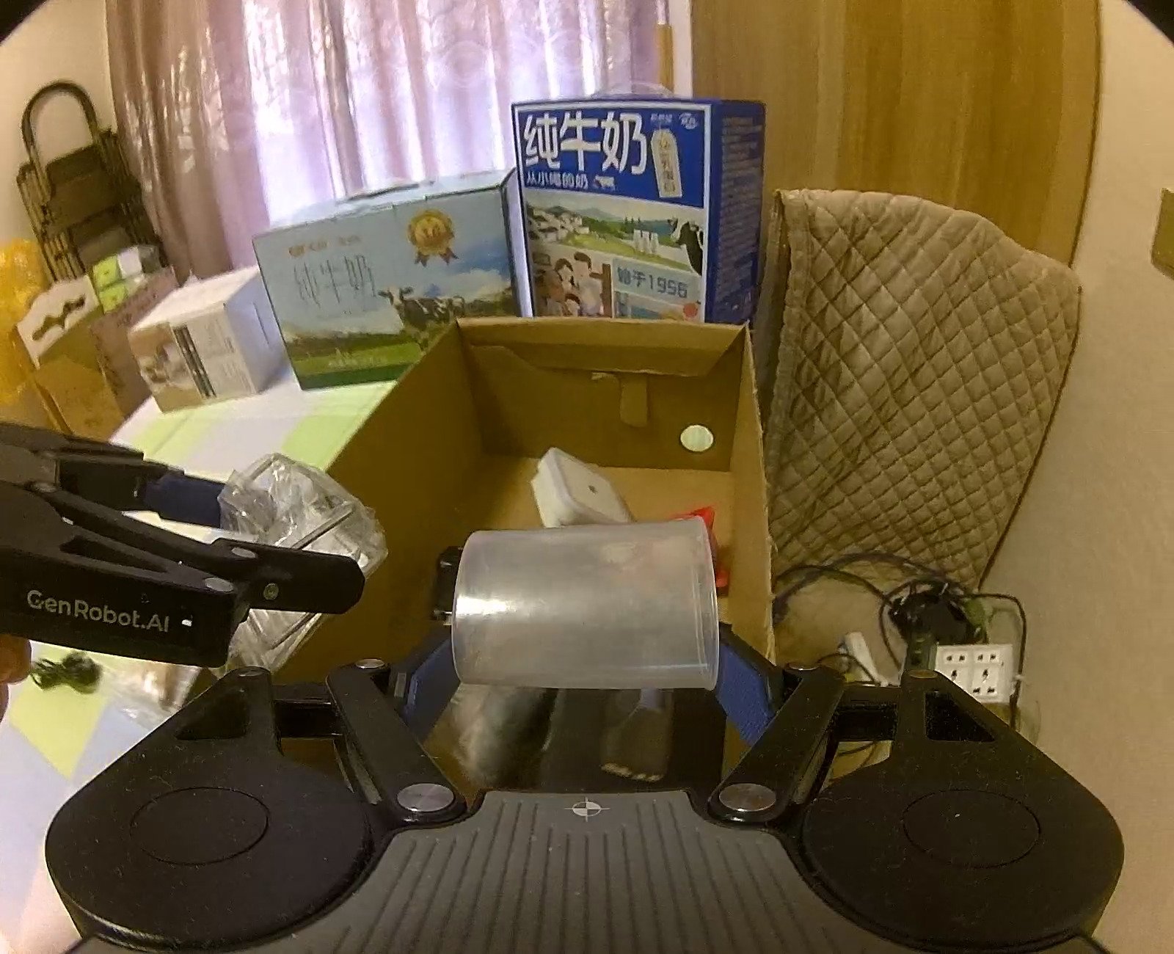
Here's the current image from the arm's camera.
Q1. What's the real length of the translucent plastic cup at [569, 607], longest dimension?
[A] 13.1 cm [B] 6.3 cm [C] 3.0 cm [D] 27.4 cm
A1. [B]

Q2. The translucent plastic cup at [569, 607] less wide than 6 cm?
[A] No [B] Yes
A2. [B]

Q3. Who's closer to the camera, the translucent plastic cup at [569, 607] or the brown cardboard box at [446, 459]?
[A] the brown cardboard box [B] the translucent plastic cup
A3. [B]

Q4. How far apart, point to point, are the translucent plastic cup at [569, 607] and the brown cardboard box at [446, 459]?
[A] 15.4 cm [B] 54.8 cm [C] 8.2 cm [D] 29.0 cm
A4. [D]

